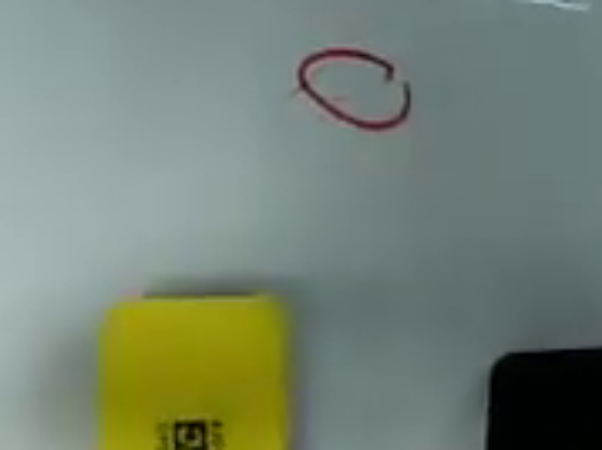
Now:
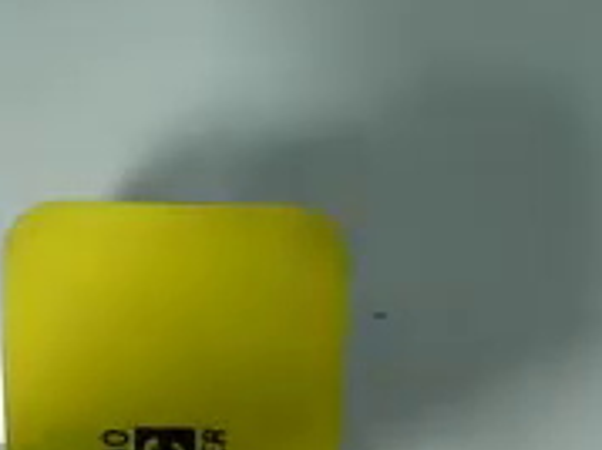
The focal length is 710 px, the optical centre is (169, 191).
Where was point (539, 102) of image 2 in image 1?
[314, 281]
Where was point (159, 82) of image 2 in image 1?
[22, 218]
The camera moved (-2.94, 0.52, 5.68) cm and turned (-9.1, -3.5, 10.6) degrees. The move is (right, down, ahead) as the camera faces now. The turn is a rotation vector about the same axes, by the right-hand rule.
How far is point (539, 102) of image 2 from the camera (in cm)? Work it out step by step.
Same point in image 1: (314, 281)
Lens distortion: too large to triangulate
Estimated depth ≈ 14.9 cm
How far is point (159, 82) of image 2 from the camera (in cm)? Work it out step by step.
Same point in image 1: (22, 218)
Lens distortion: small
Without the rotation = (22, 218) rotated by (9.1, 3.5, -10.6) degrees = (63, 128)
Shift in x = 63 - 159 = -96 px
Pixels from centre = 63 - 169 = -106 px
Depth = (focal length · move right - pixels from centre · move ahead) / shift = (710 · (-2.94) - (-106) · 5.68) / (-96) = (-2087.4 - (-602.08)) / (-96) = -1485.32 / (-96) = 15.5 cm
